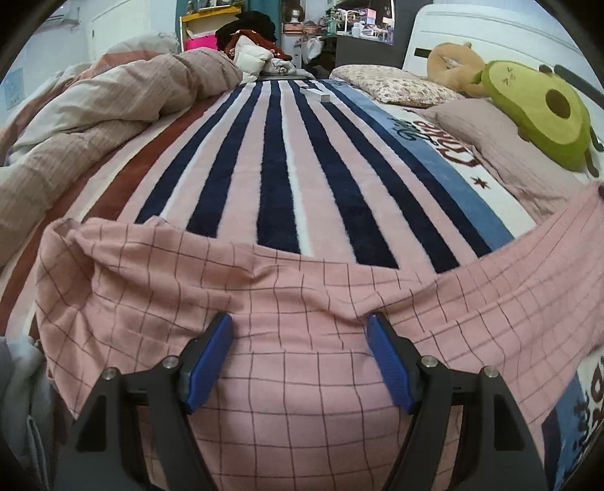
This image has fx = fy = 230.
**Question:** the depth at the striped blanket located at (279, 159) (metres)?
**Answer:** Close to 0.284 metres.

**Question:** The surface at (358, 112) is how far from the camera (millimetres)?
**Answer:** About 470 millimetres from the camera.

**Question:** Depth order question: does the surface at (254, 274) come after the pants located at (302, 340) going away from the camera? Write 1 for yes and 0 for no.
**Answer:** 1

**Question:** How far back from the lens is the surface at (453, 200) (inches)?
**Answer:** Its depth is about 9.4 inches.

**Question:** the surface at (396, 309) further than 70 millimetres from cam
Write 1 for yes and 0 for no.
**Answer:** 1

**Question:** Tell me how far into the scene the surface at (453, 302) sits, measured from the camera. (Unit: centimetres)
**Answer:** Around 14.1 centimetres.

